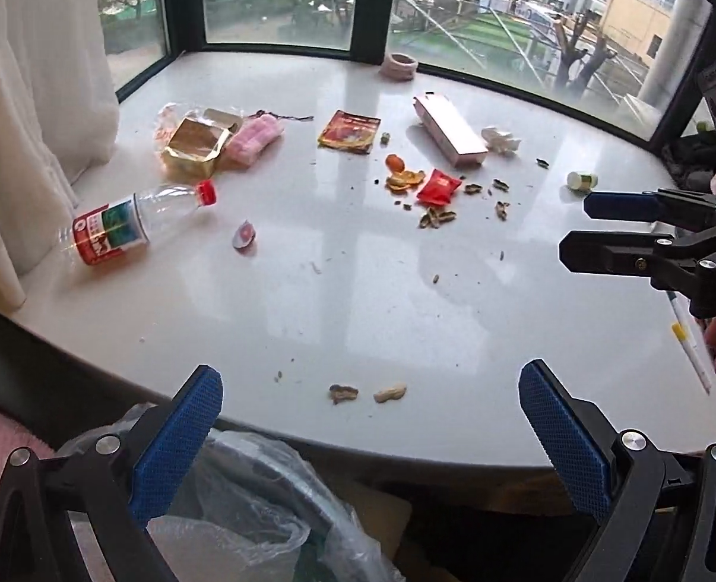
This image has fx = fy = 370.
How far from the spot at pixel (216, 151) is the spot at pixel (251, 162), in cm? About 5 cm apart.
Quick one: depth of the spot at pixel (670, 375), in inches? Depth: 14 in.
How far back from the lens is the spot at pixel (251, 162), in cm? The depth is 48 cm.
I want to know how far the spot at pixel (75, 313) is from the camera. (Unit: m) It's 0.34 m away.
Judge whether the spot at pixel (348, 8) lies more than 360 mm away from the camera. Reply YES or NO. YES.
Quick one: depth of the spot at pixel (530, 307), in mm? The spot at pixel (530, 307) sits about 400 mm away.
